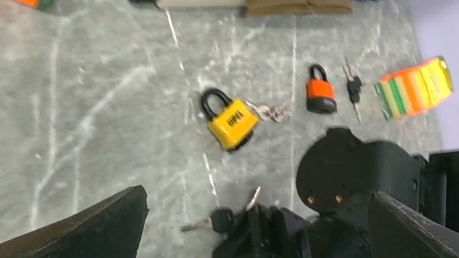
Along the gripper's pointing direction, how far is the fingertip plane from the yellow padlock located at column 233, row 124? 8.1 inches
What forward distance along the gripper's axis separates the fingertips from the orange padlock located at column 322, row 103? 12.2 inches
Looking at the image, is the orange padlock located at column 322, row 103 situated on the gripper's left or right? right
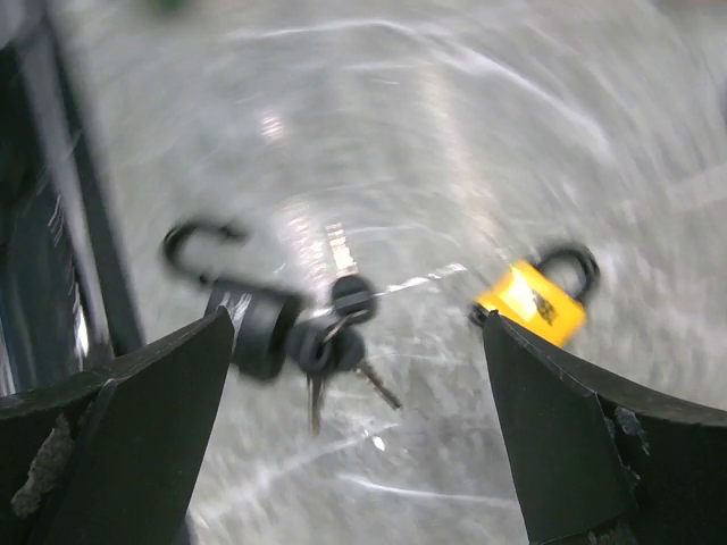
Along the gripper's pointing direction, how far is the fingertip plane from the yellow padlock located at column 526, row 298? 2.2 inches
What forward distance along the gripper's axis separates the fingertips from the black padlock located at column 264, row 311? 2.4 inches
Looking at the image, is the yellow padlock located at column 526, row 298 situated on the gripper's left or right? right
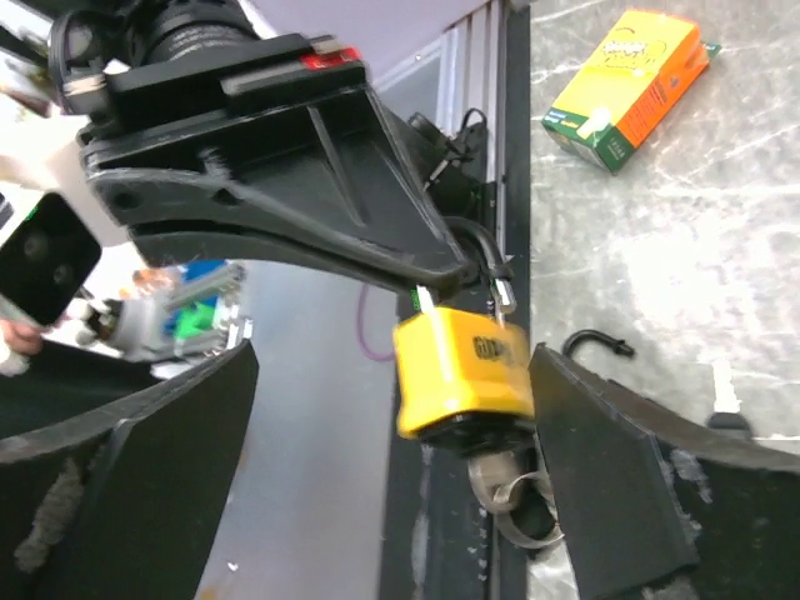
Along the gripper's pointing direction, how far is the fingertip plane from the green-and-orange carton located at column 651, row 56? 12.7 inches
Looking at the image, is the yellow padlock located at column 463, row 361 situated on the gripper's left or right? right
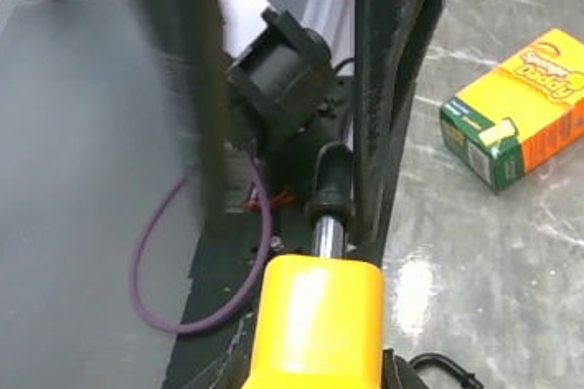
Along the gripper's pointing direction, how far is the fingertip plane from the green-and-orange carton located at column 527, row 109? 13.4 inches
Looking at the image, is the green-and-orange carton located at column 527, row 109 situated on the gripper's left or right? right
